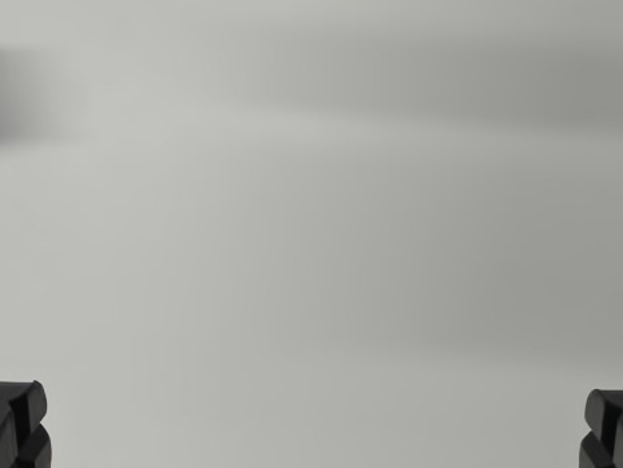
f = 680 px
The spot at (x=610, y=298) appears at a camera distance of 429 millimeters.
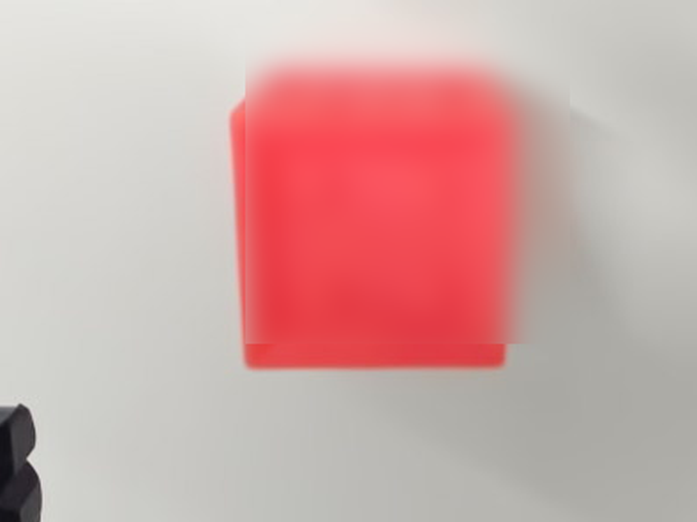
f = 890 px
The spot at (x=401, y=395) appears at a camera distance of 236 millimeters.
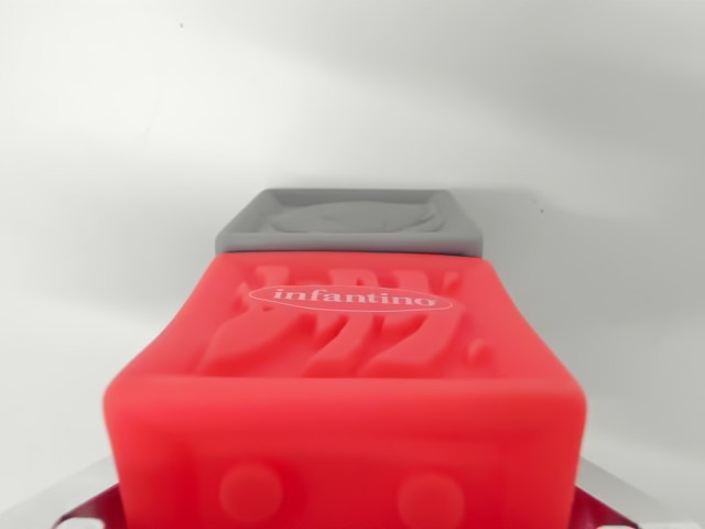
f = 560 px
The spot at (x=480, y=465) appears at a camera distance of 71 millimeters.
